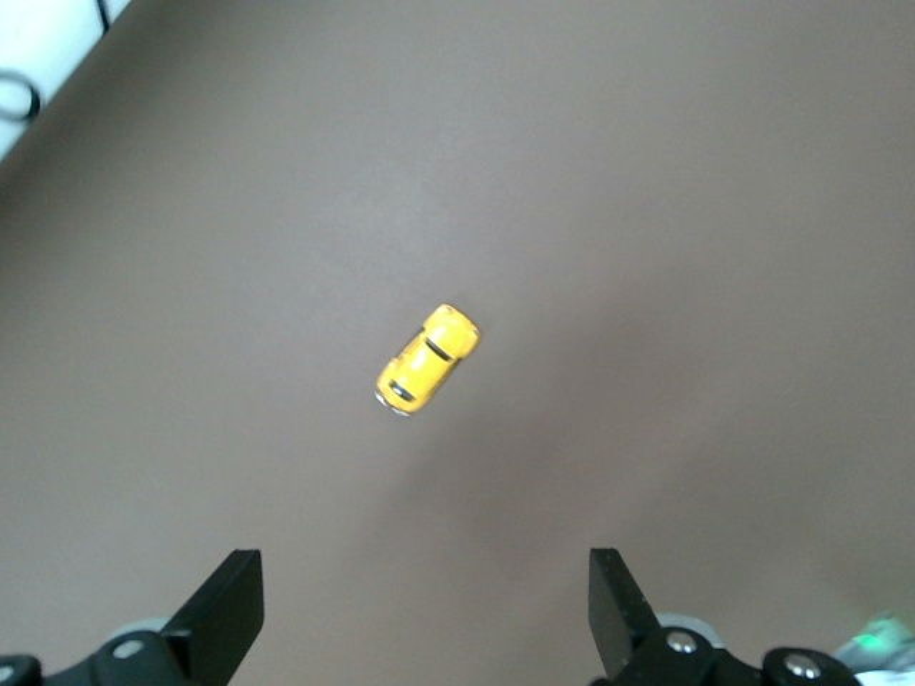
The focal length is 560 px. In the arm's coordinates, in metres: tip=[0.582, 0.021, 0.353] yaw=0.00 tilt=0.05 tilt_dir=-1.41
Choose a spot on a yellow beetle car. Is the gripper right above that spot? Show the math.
Yellow beetle car: pixel (446, 339)
Going straight down, the gripper lands at: (447, 366)
Error right in the image ≈ 0.001 m
Error up in the image ≈ 0.024 m
Image right, in the arm's axes = (cos(yaw), sin(yaw)) = (cos(0.00), sin(0.00)) = (1.000, 0.000)
Image up, in the arm's axes = (-sin(yaw), cos(yaw)) = (0.000, 1.000)
Move = error right × image right + error up × image up = 0.001 × (1.000, 0.000) + 0.024 × (0.000, 1.000) = (0.001, 0.024) m
Goal = tip + move = (0.582, 0.021) + (0.001, 0.024) = (0.583, 0.045) m
Length of the move = √(0.001² + 0.024²) = 0.024 m
Lined up (within 0.02 m)? 0.024 ≥ 0.02, so no
